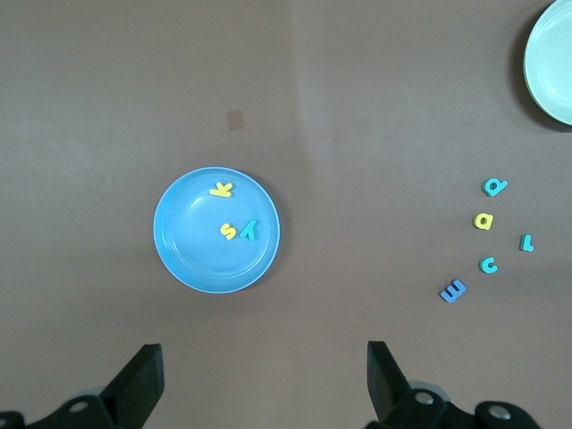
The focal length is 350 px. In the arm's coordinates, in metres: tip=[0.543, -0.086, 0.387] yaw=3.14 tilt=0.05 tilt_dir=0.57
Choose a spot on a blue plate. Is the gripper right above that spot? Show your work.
Blue plate: pixel (191, 231)
Going straight down, the gripper lands at: (292, 228)
Gap right in the picture ≈ -0.163 m
Gap up in the picture ≈ -0.001 m
Picture right, in the arm's axes = (cos(yaw), sin(yaw)) = (cos(3.14), sin(3.14)) = (-1.000, 0.002)
Picture up, in the arm's axes = (-sin(yaw), cos(yaw)) = (-0.002, -1.000)
Move = gap right × picture right + gap up × picture up = -0.163 × (-1.000, 0.002) + (-0.001) × (-0.002, -1.000) = (0.163, 0.001) m
New position = tip + move = (0.543, -0.086) + (0.163, 0.001) = (0.706, -0.085) m
Length of the move = √(0.163² + 0.001²) = 0.163 m
Lined up (within 0.02 m)? 0.163 ≥ 0.02, so no
